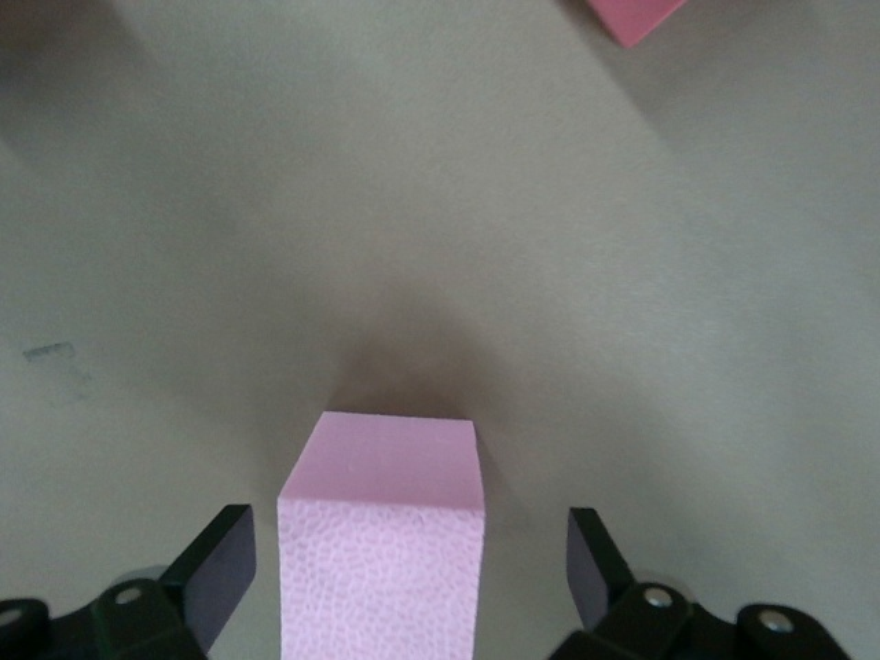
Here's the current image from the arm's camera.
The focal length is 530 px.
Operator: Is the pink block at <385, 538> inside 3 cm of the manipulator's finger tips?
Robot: Yes.
